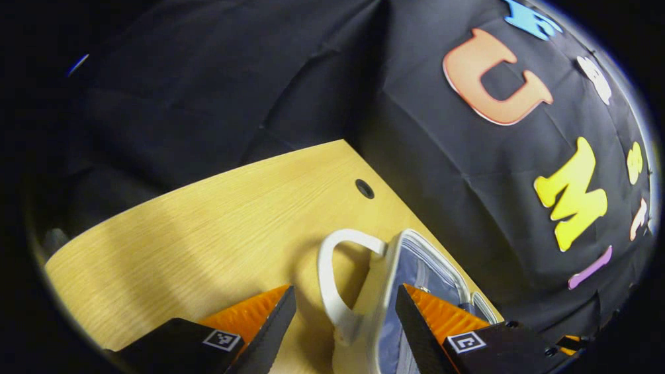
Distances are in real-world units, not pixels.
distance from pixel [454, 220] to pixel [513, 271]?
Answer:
approx 0.341 meters
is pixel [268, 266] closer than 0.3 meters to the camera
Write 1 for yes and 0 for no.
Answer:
1
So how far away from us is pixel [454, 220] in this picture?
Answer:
Somewhere near 0.497 meters.
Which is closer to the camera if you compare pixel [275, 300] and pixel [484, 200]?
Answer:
Pixel [275, 300] sits closer.
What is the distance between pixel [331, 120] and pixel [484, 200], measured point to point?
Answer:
About 0.477 meters, straight-line.
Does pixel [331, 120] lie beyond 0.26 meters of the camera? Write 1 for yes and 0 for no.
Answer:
1
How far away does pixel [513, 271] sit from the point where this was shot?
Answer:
Roughly 0.447 meters from the viewpoint.
